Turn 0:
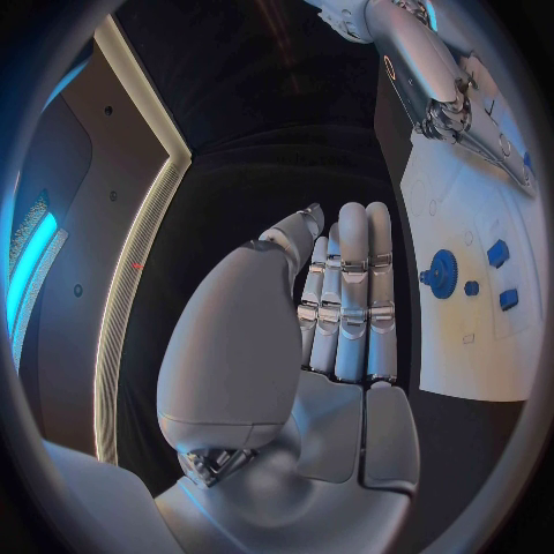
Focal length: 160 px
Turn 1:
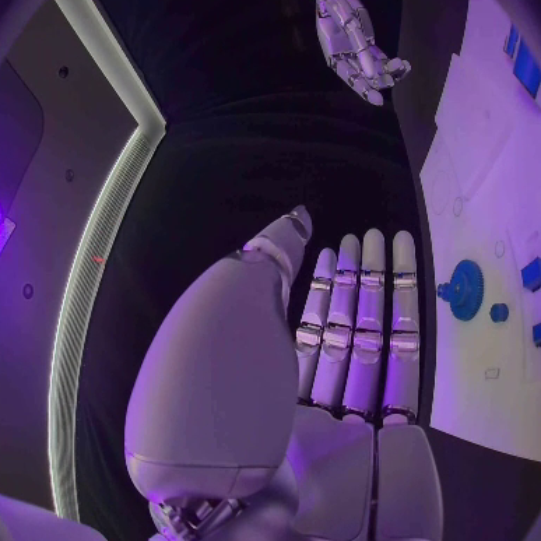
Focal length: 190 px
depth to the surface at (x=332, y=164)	28.2 in.
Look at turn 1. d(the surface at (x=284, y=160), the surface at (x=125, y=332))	41.5 in.
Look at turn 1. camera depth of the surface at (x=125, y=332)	31.7 in.
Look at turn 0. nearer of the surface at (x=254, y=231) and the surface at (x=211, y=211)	The surface at (x=254, y=231).
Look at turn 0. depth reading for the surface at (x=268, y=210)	30.2 in.
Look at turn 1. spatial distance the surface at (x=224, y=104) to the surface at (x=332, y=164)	38.6 in.
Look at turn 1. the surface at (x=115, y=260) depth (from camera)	40.1 in.
